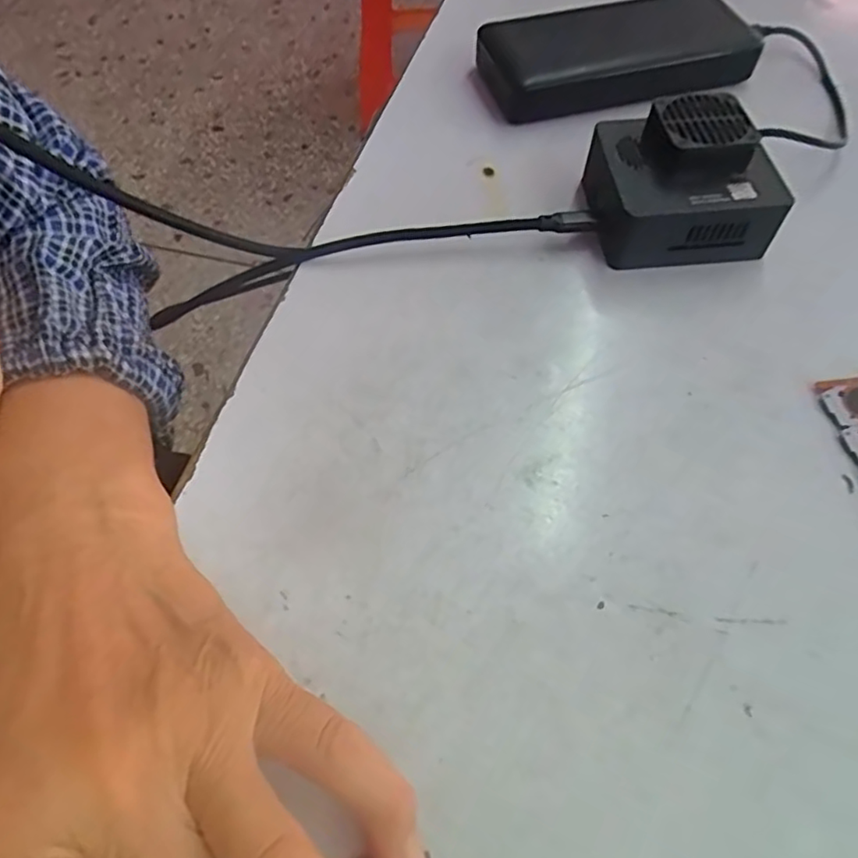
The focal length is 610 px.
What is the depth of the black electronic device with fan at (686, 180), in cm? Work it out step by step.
Edge pixels: (583, 191), (790, 191)
Physical span ≈ 10.1 cm
Span in the image = 790 - 583 = 207 px
Depth = focal length * physical span / span in the image = 610 * 10.1 / 207 = 29.8 cm
